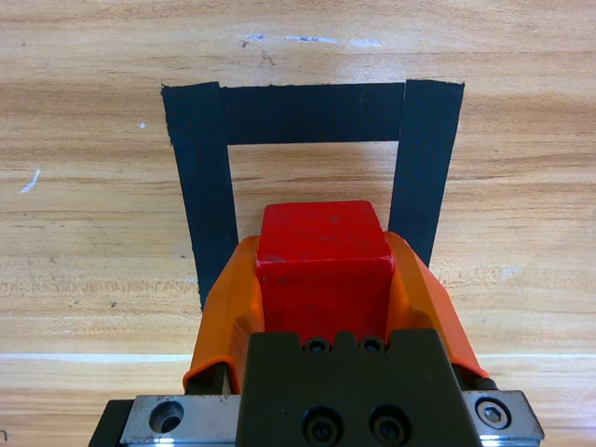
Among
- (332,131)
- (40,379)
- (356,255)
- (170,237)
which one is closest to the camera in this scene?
(356,255)

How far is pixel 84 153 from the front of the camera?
0.14 m

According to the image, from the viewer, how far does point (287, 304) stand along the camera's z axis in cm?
11.5

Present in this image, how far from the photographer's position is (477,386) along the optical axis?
0.08 meters

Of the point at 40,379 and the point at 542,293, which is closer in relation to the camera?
the point at 542,293

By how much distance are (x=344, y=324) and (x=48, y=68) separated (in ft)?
0.43

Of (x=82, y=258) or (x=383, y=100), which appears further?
(x=82, y=258)

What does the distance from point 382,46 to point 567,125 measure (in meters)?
0.07

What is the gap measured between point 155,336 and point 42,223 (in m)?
0.07

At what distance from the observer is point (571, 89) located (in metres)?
0.12

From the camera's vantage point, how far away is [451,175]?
13.8 cm

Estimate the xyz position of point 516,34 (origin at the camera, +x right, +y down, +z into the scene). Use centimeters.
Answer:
(7.0, -6.1, 11.5)

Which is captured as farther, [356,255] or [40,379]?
[40,379]

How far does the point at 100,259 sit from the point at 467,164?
0.512 feet

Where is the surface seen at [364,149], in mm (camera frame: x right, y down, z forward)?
(25, -28, 134)

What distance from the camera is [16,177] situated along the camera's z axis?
0.14m

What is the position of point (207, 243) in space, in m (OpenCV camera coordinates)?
(-0.038, 0.007, 0.155)

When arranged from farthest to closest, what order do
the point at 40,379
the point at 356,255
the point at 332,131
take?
the point at 40,379 → the point at 332,131 → the point at 356,255

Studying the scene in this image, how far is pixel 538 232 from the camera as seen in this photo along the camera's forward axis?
15.0 cm

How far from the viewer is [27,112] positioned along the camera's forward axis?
0.423 ft

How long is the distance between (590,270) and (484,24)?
117 mm

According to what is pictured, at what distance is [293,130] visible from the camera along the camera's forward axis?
0.430ft

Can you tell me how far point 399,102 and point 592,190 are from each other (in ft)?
0.28
